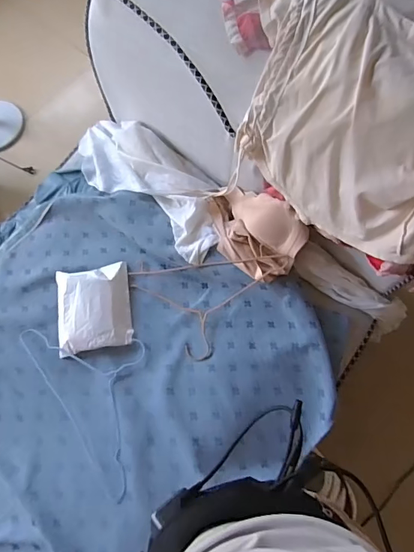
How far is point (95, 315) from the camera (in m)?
0.903
